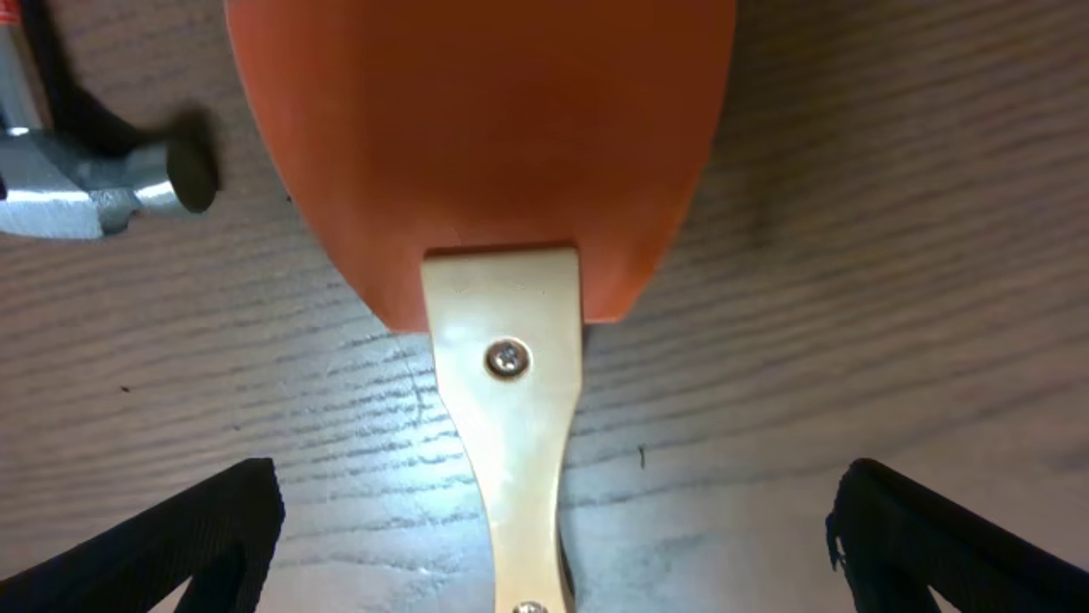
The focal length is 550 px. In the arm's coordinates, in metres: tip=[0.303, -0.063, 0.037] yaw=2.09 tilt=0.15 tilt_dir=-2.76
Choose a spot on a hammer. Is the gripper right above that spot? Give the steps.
Hammer: at (74, 193)
Where the gripper would land: (536, 411)
Error right in the picture ≈ -0.097 m
Error up in the picture ≈ 0.050 m
Picture right, in the arm's axes = (cos(yaw), sin(yaw)) = (cos(2.09), sin(2.09)) = (-0.496, 0.868)
Picture up, in the arm's axes = (-sin(yaw), cos(yaw)) = (-0.868, -0.496)
Move = error right × picture right + error up × picture up = -0.097 × (-0.496, 0.868) + 0.050 × (-0.868, -0.496) = (0.005, -0.109) m
Target = tip + move = (0.303, -0.063) + (0.005, -0.109) = (0.308, -0.172) m
Length of the move = √(0.005² + (-0.109)²) = 0.109 m
Lined up (within 0.02 m)? 0.109 ≥ 0.02, so no
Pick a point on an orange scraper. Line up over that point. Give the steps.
Orange scraper: at (489, 126)
Where the gripper would land: (536, 411)
Error right in the picture ≈ -0.010 m
Error up in the picture ≈ 0.063 m
Picture right, in the arm's axes = (cos(yaw), sin(yaw)) = (cos(2.09), sin(2.09)) = (-0.496, 0.868)
Picture up, in the arm's axes = (-sin(yaw), cos(yaw)) = (-0.868, -0.496)
Move = error right × picture right + error up × picture up = -0.010 × (-0.496, 0.868) + 0.063 × (-0.868, -0.496) = (-0.050, -0.040) m
Target = tip + move = (0.303, -0.063) + (-0.050, -0.040) = (0.253, -0.103) m
Length of the move = √((-0.050)² + (-0.040)²) = 0.064 m
Lined up to begin with (within 0.02 m)? 0.064 ≥ 0.02, so no
